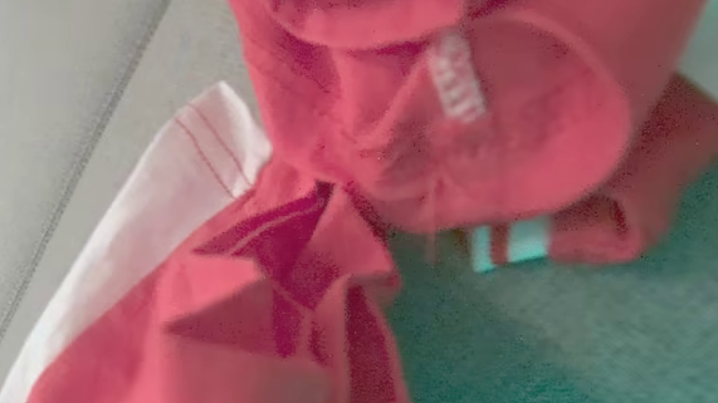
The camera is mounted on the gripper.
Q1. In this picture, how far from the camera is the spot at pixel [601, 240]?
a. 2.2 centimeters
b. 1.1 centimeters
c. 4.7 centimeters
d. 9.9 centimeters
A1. d. 9.9 centimeters

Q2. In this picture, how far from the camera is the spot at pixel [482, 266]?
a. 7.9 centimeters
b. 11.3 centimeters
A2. b. 11.3 centimeters

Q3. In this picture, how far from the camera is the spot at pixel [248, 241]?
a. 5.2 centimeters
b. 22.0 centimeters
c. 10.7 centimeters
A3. c. 10.7 centimeters

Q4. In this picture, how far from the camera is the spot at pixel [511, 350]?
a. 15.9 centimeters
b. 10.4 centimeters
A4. b. 10.4 centimeters

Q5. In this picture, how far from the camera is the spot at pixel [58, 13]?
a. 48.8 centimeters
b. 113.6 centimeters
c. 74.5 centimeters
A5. c. 74.5 centimeters

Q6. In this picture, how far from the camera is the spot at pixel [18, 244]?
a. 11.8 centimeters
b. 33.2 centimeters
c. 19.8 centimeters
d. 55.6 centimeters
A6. d. 55.6 centimeters

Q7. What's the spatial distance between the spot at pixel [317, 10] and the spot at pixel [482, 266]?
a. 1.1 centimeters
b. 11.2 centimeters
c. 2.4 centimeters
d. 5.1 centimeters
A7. d. 5.1 centimeters

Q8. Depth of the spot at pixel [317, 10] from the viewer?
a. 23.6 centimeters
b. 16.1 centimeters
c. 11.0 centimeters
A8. c. 11.0 centimeters

